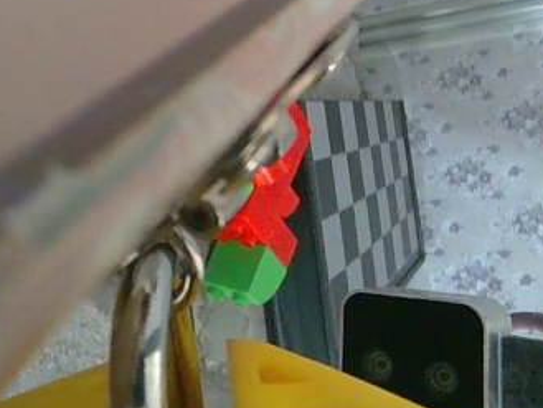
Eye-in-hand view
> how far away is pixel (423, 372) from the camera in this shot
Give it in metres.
0.191 metres
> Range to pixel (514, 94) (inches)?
30.0 inches
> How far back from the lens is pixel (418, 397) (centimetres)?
19.1 centimetres
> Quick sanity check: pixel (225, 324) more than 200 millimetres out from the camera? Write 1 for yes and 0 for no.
1
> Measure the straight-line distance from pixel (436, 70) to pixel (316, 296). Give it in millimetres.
462 millimetres
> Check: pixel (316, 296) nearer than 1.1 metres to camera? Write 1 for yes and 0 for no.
1
